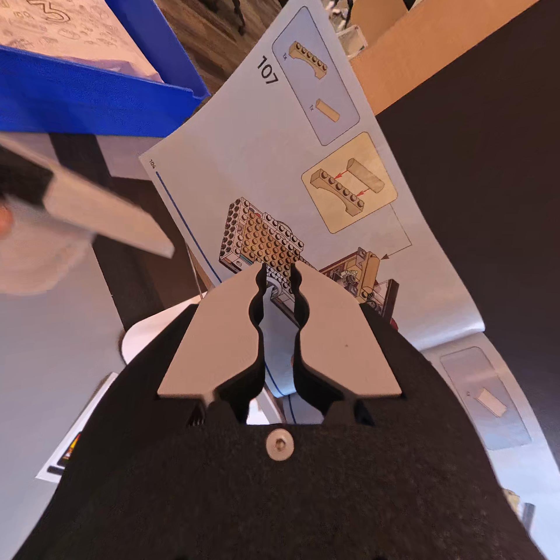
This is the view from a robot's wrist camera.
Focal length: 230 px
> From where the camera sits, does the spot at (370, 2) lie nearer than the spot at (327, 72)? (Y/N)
N
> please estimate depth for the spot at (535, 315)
about 11.4 centimeters
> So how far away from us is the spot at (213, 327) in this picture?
about 8.4 centimeters
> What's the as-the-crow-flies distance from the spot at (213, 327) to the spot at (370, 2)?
about 193.6 centimeters
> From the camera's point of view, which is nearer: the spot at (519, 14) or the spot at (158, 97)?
the spot at (519, 14)
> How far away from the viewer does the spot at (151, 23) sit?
about 33.2 centimeters
